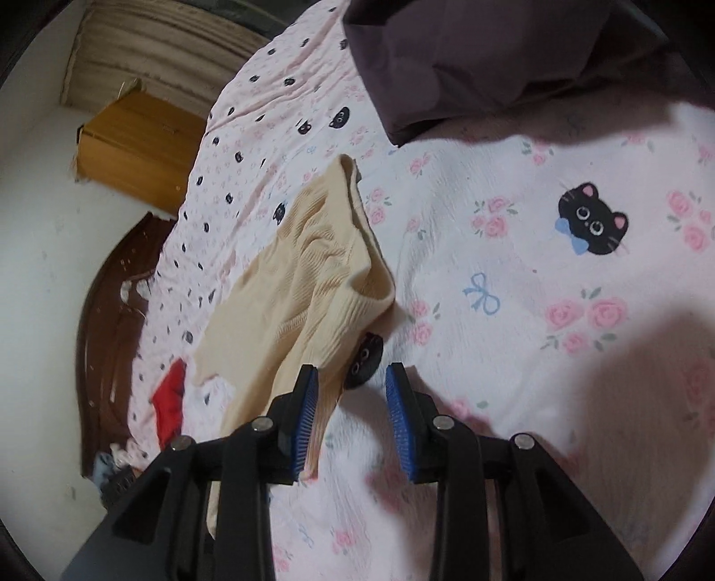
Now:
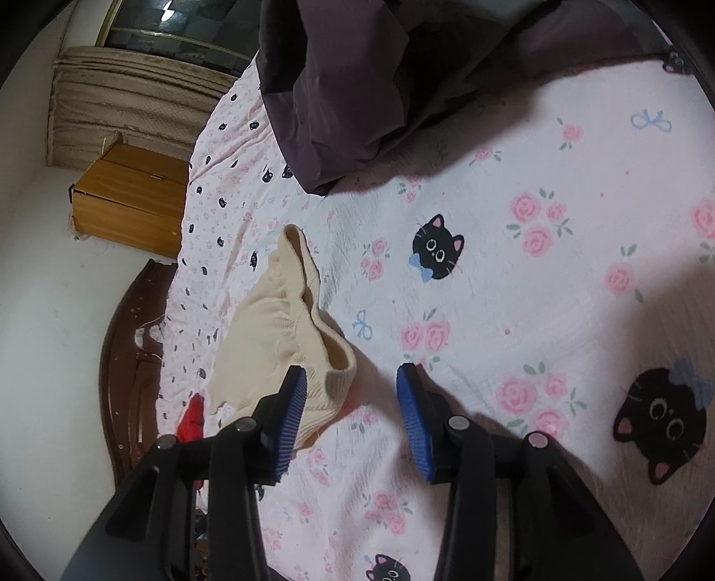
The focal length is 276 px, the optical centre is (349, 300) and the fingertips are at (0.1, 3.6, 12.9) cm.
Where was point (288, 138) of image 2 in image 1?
[377, 67]
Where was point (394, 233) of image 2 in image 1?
[522, 193]
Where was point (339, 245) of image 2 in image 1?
[441, 195]
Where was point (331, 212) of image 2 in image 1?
[423, 158]
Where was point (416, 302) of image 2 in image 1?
[567, 275]
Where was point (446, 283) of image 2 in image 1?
[609, 260]
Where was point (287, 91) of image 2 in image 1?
[375, 25]
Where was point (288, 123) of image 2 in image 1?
[377, 53]
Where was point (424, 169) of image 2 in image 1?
[554, 136]
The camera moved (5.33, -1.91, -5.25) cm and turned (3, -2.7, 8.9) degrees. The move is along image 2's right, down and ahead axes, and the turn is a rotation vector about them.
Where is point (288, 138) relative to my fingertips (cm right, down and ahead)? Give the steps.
In image 1: (377, 67)
Lens distortion: too large to triangulate
Estimated depth ~ 20.4 cm
Right of the camera ~ -5.3 cm
Down from the camera ~ -13.9 cm
Offset = (right, down, depth) - fingertips = (-5.3, -13.9, 20.4) - (0.1, 3.6, 12.9) = (-5.4, -17.5, 7.5) cm
Would closing now pinch that exact spot? no
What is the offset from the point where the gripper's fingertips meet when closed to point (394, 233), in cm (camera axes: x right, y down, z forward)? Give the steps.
In image 1: (522, 193)
Lens distortion: too large to triangulate
Estimated depth ~ 15.5 cm
Right of the camera ~ 2.6 cm
Down from the camera ~ -3.9 cm
Offset = (right, down, depth) - fingertips = (2.6, -3.9, 15.5) - (0.1, 3.6, 12.9) = (2.5, -7.5, 2.6) cm
Would closing now pinch that exact spot? no
